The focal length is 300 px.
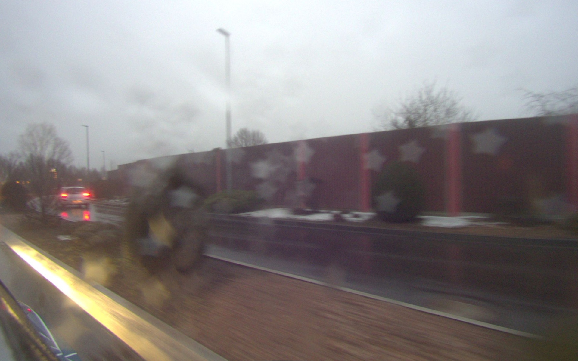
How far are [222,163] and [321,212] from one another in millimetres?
7527

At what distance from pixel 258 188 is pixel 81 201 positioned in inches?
528

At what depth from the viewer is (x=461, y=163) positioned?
9.53 metres

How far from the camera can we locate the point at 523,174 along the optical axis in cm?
883

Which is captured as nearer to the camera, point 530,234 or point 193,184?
point 193,184

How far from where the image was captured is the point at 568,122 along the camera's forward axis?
8.36 metres

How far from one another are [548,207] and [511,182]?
3.52ft

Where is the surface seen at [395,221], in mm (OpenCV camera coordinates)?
(3259, 1216, 8859)

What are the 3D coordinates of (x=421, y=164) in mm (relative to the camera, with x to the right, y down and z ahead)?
(4624, -482, 10155)

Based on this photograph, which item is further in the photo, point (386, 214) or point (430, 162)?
point (430, 162)

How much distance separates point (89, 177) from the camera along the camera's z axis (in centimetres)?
3383

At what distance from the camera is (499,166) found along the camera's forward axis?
9.06 metres

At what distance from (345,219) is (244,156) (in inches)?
304

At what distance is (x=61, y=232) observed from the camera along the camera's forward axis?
8.21m

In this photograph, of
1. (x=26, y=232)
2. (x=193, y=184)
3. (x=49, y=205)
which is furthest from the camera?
(x=49, y=205)

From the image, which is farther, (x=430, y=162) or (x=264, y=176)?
(x=264, y=176)

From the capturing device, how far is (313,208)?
12946 millimetres

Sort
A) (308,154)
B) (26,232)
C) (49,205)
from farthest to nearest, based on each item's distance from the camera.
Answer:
(308,154), (49,205), (26,232)

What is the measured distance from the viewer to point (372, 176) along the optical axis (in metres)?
11.2

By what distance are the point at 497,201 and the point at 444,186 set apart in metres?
1.47

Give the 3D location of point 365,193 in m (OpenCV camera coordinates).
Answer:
(3.08, 0.54, 11.46)

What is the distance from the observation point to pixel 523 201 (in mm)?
8131

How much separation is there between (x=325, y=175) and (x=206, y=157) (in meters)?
8.35
